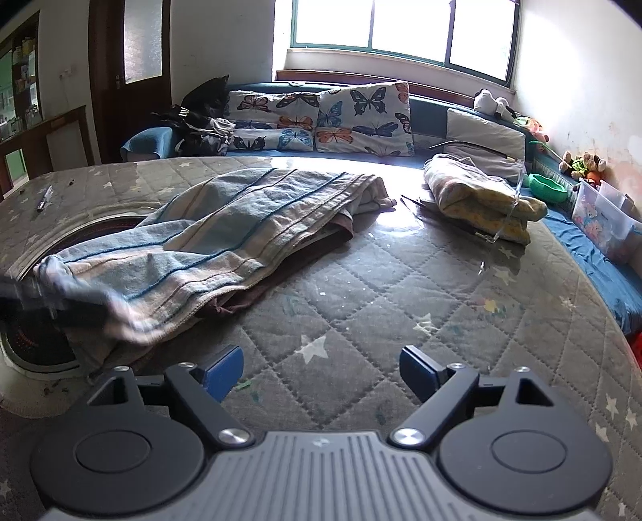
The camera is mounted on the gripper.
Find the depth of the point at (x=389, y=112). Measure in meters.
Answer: It's roughly 1.556 m from the lens.
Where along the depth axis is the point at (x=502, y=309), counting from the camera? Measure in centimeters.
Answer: 23.4 cm, roughly.
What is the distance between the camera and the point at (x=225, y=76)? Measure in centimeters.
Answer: The point at (x=225, y=76) sits about 152.2 cm away.
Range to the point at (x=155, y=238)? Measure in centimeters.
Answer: 24.7 cm, roughly.
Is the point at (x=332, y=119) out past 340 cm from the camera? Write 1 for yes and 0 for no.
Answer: 0
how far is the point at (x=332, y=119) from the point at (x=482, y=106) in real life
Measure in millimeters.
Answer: Roughly 1074 mm.
